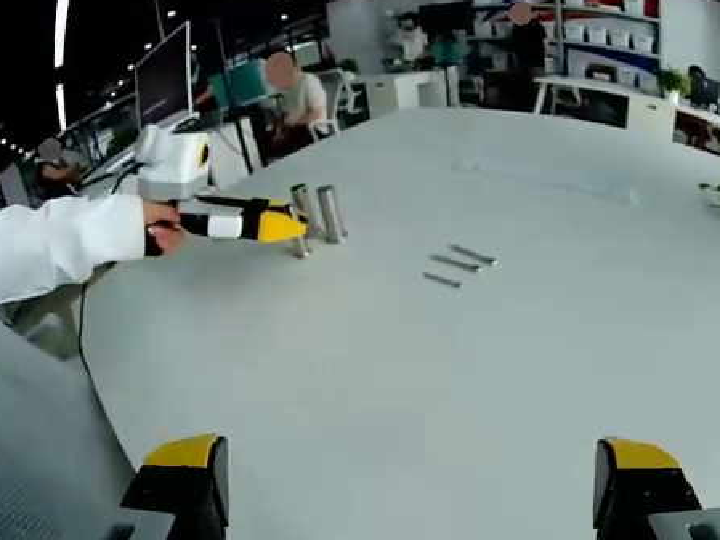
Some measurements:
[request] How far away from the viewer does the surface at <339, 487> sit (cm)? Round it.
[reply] 16 cm
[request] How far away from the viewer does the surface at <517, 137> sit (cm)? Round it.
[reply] 66 cm
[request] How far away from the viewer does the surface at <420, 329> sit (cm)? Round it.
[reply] 25 cm
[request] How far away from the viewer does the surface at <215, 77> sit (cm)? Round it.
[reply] 164 cm
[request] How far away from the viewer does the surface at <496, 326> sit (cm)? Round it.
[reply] 24 cm
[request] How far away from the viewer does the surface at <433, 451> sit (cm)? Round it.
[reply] 17 cm
